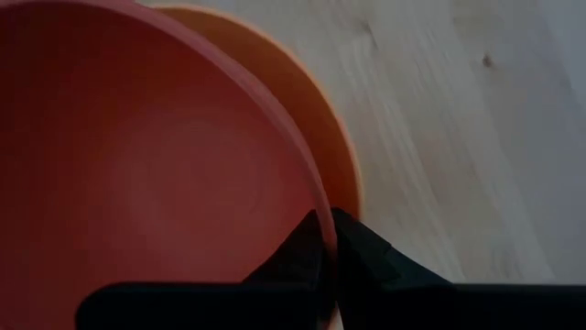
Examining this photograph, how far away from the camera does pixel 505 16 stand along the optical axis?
0.158 meters

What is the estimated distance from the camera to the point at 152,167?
4.86 inches

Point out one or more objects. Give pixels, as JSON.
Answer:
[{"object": "orange bowl", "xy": [311, 119]}]

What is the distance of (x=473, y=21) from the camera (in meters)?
0.160

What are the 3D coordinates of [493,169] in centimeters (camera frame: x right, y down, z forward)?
(10.6, 0.1, 15.8)

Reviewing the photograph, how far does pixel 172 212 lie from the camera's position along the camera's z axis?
4.99 inches

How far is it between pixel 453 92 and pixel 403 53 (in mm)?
35

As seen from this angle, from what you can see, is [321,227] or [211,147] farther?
[211,147]

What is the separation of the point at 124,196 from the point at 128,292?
10.5 cm

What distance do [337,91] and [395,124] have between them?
0.122ft

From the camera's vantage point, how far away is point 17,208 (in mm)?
117

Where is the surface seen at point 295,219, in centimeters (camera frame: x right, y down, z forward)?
(0.0, 1.8, 10.7)

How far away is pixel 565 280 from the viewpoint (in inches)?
5.99

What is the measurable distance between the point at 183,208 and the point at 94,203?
1.48 inches

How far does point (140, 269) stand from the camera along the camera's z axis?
0.417 feet

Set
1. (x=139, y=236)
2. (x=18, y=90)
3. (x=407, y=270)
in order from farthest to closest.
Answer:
(x=139, y=236)
(x=18, y=90)
(x=407, y=270)

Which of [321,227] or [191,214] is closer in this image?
[321,227]

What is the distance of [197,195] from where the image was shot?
12.4 cm
